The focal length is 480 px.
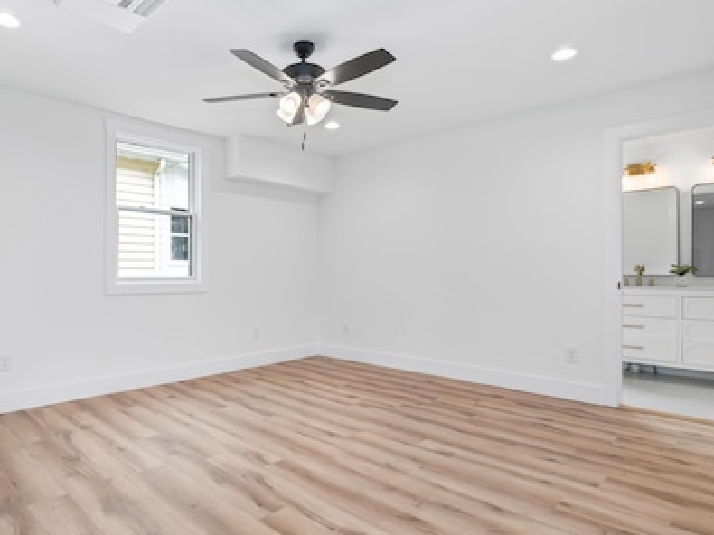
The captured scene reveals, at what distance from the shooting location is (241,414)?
3468 mm

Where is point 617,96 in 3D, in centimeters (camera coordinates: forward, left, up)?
(420, -197, 134)

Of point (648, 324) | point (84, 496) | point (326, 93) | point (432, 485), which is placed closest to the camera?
point (84, 496)

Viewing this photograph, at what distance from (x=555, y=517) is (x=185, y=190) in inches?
157

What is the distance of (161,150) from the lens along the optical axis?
445 cm

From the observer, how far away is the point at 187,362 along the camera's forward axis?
451 centimetres

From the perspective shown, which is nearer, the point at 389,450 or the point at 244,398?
the point at 389,450

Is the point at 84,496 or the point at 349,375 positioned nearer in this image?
the point at 84,496

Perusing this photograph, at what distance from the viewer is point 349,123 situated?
4.69 metres

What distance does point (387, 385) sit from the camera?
456cm

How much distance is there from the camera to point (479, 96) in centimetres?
413

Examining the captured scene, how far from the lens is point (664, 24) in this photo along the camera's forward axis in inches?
123

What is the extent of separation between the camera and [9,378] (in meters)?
3.23

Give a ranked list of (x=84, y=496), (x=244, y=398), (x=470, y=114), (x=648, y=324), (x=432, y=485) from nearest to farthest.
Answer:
1. (x=84, y=496)
2. (x=432, y=485)
3. (x=244, y=398)
4. (x=470, y=114)
5. (x=648, y=324)

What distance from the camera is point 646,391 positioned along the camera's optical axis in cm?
494

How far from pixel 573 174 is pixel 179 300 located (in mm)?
3668

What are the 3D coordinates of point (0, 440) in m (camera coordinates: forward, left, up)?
(2.67, 2.24, -1.09)

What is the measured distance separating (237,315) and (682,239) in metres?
4.81

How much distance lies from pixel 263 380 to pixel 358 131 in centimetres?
267

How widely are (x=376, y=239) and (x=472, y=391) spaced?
196 centimetres

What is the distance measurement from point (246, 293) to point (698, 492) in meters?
3.88

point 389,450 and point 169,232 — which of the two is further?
point 169,232

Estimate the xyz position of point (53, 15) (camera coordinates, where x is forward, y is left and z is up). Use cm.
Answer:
(237, 167, 139)
